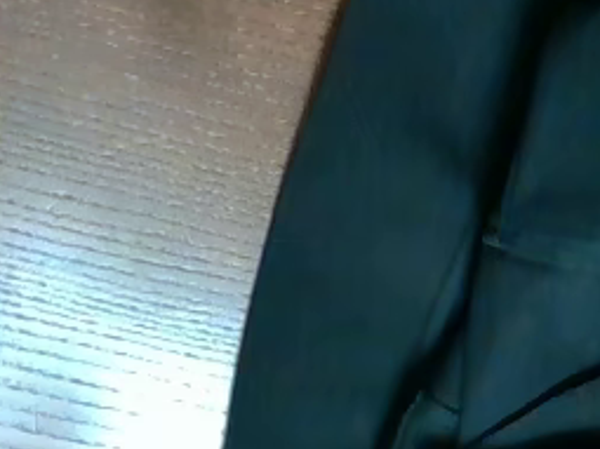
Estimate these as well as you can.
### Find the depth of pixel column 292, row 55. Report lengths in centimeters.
Around 23.6 cm.

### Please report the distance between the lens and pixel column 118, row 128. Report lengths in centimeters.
About 23.4 cm from the camera.

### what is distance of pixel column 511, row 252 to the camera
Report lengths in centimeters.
That's 25.2 cm.

